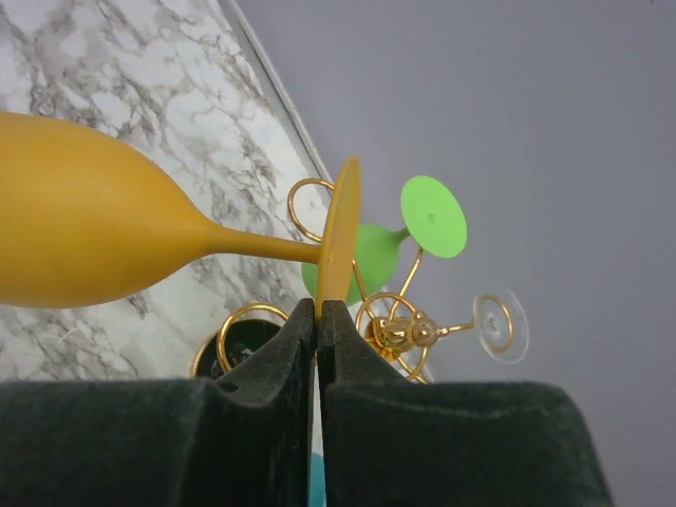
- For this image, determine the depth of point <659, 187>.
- Approx. 39.3 centimetres
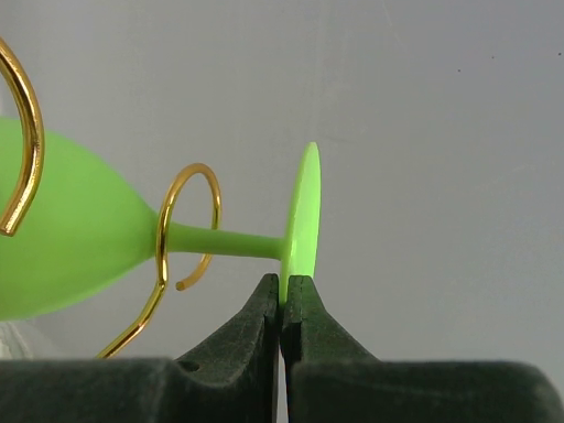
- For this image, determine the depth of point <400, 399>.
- Approx. 3.2 centimetres
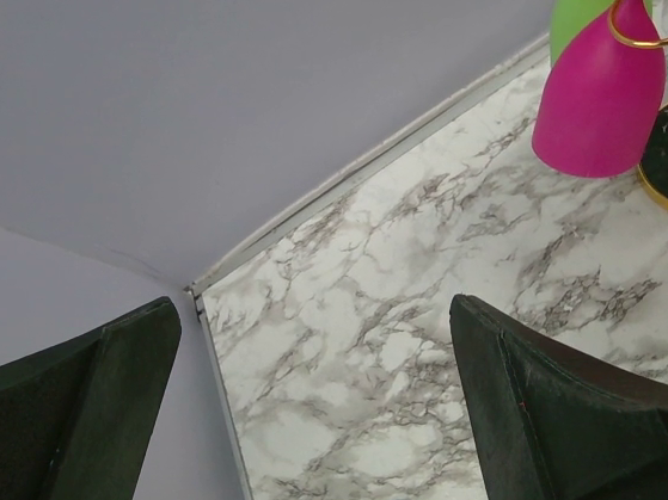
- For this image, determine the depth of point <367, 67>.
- Approx. 59.9 centimetres
